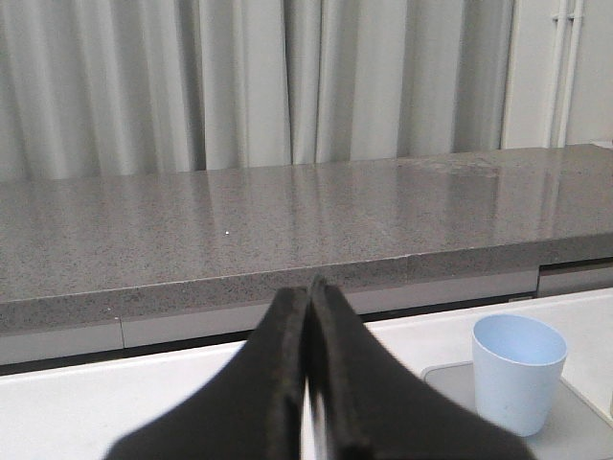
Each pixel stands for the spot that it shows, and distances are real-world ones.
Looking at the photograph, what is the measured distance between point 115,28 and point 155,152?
0.29m

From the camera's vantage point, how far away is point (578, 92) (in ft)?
4.28

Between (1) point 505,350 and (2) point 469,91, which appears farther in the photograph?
(2) point 469,91

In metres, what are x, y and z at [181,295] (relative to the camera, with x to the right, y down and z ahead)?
(-0.154, 0.106, 0.576)

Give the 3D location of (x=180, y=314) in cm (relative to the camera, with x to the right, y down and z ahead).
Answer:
(-15.8, 13.3, 58.9)

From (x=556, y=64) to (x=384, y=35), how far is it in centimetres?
48.5

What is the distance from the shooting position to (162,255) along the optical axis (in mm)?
650

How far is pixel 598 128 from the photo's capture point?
135.8 cm

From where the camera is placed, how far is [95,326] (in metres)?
0.57

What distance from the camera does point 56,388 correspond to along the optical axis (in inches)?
20.99

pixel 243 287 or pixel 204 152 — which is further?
pixel 204 152

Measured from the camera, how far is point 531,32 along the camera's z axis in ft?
4.04

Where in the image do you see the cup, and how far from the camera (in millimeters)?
(517, 372), 379 millimeters

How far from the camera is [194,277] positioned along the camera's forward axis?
579mm

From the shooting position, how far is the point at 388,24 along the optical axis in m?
1.15

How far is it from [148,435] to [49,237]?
0.77 metres

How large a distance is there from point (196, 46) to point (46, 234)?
0.56 metres

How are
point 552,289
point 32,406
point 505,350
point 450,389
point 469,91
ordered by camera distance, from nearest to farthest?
point 505,350
point 450,389
point 32,406
point 552,289
point 469,91
